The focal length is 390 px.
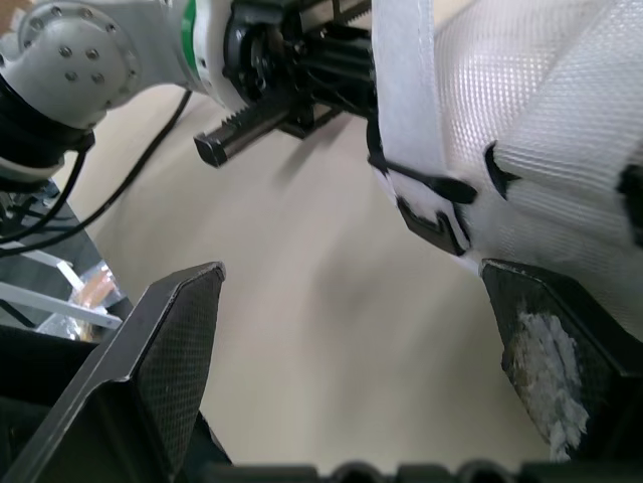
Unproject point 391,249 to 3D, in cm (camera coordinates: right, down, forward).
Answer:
(2.7, 0.1, 15.4)

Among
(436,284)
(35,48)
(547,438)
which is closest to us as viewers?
(547,438)

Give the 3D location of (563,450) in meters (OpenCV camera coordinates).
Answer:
(0.042, 0.035, 0.068)

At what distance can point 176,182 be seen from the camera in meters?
0.267

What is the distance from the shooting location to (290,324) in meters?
0.165

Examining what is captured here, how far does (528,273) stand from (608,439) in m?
0.032

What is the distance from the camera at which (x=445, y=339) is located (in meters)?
0.127

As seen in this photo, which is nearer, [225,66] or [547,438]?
[547,438]

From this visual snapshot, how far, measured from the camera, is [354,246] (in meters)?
0.164

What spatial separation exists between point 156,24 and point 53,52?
50 millimetres

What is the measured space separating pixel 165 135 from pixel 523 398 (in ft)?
0.986

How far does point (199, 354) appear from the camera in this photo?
0.082 m

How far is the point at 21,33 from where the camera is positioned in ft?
0.596

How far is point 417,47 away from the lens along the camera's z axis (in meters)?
0.083

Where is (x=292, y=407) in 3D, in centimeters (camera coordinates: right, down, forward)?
(-1.1, 6.0, 14.8)

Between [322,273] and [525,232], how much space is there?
93 millimetres

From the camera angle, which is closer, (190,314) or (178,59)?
(190,314)

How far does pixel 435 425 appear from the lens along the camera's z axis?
0.118 metres

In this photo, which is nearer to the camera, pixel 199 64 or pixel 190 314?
pixel 190 314

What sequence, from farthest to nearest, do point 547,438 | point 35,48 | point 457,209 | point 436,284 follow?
point 35,48 → point 436,284 → point 457,209 → point 547,438

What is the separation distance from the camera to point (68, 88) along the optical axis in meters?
0.196

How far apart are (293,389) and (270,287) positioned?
48mm

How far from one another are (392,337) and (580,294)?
75 millimetres
